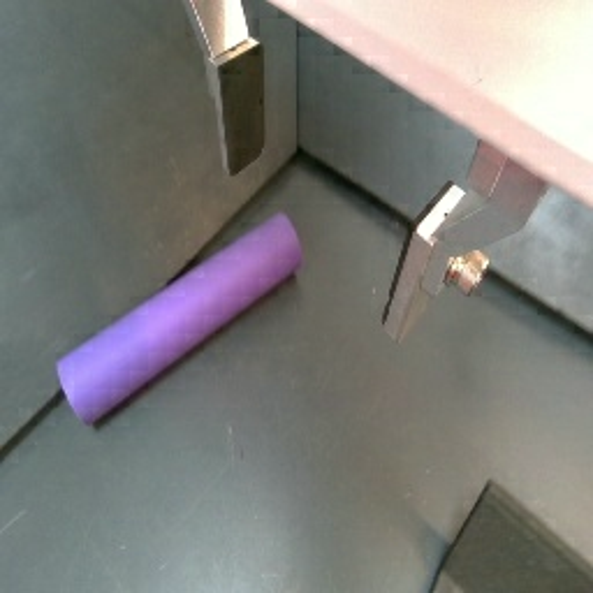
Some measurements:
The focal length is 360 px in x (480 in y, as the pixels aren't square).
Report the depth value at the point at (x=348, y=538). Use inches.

Along the camera's viewing axis, the point at (x=348, y=538) is 7.2 in out.

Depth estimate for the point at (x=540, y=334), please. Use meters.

The point at (x=540, y=334) appears at a camera distance of 0.237 m.

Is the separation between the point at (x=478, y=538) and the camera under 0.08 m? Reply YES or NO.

NO

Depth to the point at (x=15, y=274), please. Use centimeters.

In this image, the depth of the point at (x=15, y=274) is roughly 20.1 cm.

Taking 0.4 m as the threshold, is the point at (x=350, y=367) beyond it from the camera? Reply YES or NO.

NO

